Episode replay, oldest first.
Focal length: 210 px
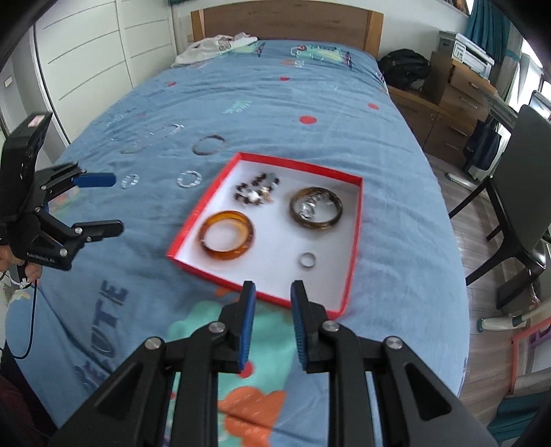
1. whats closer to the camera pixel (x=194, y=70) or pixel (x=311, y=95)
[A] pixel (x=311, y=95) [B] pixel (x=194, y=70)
[A] pixel (x=311, y=95)
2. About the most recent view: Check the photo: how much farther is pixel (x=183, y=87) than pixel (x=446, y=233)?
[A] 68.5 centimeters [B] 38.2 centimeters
[B] 38.2 centimeters
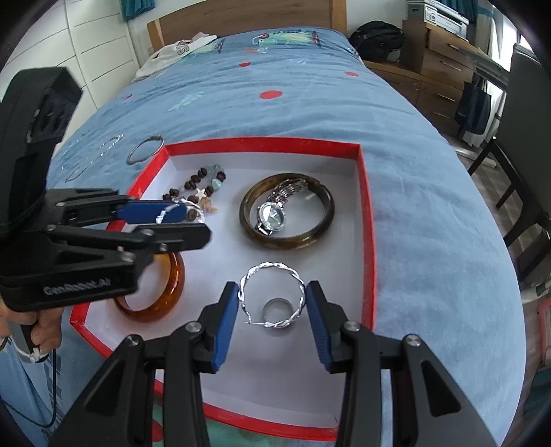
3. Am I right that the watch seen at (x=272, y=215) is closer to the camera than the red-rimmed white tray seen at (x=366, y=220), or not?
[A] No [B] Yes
[A] No
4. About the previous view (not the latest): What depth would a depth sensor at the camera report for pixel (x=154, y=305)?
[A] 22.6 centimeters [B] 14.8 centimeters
[A] 22.6 centimeters
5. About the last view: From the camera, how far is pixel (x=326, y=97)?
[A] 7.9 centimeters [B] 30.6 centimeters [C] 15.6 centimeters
[B] 30.6 centimeters
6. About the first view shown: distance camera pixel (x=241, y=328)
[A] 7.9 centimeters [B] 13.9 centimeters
[A] 7.9 centimeters
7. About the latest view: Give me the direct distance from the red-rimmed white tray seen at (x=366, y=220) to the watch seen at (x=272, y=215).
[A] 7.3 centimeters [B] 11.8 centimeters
[A] 7.3 centimeters
